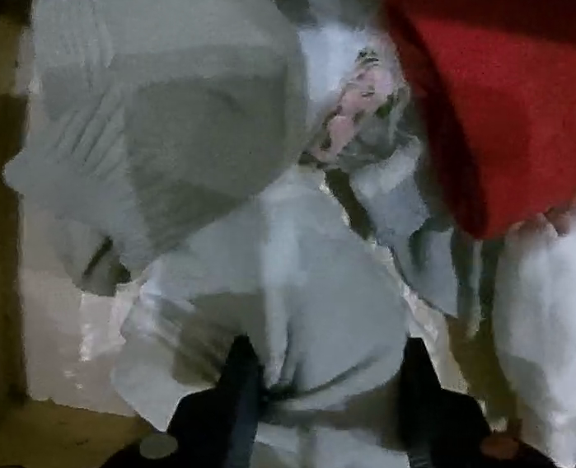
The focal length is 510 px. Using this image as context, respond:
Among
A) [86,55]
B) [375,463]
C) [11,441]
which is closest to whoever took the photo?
[86,55]

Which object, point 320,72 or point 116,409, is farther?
point 116,409

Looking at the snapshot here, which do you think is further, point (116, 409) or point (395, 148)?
point (116, 409)

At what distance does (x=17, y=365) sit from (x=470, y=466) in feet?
0.50

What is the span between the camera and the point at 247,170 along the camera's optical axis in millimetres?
106

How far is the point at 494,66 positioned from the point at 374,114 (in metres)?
0.03

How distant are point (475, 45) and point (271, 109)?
0.151 feet

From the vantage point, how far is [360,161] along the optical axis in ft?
0.42

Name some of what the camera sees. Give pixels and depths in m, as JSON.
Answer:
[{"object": "crumpled pale grey garment", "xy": [303, 305], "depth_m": 0.117}, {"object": "white roll", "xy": [573, 330], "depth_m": 0.121}, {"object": "small pink-patterned scrap", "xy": [360, 99], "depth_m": 0.120}]

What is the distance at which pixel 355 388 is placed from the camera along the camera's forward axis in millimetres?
113

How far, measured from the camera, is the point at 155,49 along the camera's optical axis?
0.09 metres

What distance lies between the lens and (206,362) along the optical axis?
0.12m

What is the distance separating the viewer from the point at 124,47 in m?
0.09

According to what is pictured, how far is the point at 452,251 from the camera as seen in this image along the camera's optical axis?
136mm

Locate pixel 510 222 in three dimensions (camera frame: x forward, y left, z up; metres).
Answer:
(0.111, -0.052, 0.002)

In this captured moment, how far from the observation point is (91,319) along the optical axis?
158 mm

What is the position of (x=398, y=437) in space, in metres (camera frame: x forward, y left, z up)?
(0.113, -0.026, -0.049)

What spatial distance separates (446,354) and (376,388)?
6.2cm
